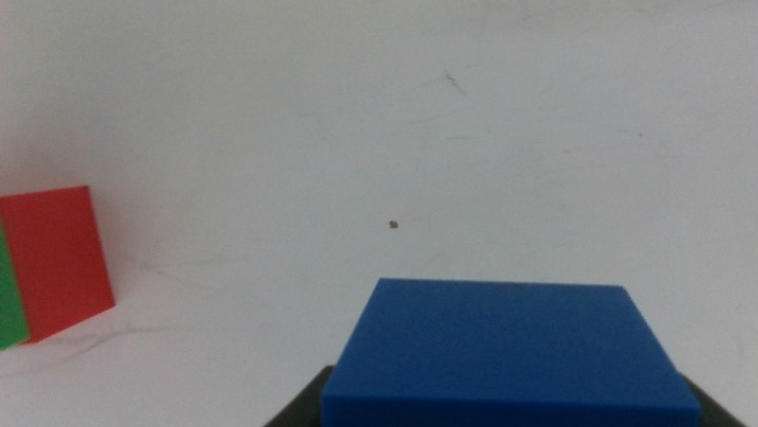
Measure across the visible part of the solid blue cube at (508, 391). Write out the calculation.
Real span: about 5.5 cm
Edge pixels: (323, 391), (689, 391)
Apparent span = 689 - 323 = 366 px
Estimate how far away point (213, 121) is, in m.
0.257
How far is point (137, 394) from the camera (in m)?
0.274
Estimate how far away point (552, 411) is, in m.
0.086
